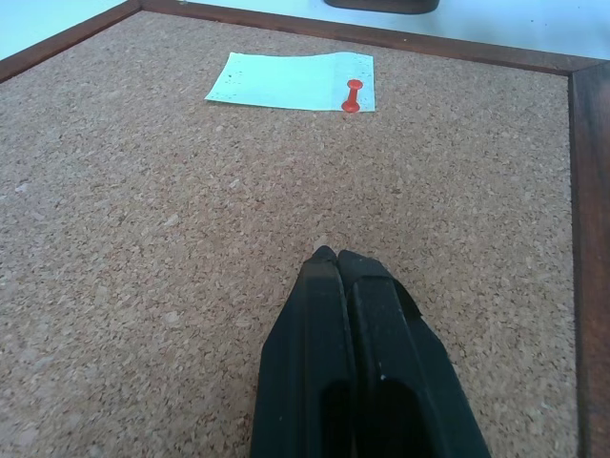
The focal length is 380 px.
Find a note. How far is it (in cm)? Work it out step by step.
Position in the image: (291, 81)
Edge pixels: (215, 82), (374, 82)
Size in the image = 374 - 215 = 159 px
True size ~ 7.6 cm
Distance = focal length * true size / size in the image = 380 * 7.6 / 159 = 18.2 cm
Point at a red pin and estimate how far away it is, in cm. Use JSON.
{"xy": [352, 96], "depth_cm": 17.0}
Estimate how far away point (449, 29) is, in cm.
23.4
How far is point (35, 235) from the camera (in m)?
0.119
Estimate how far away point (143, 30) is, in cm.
22.9
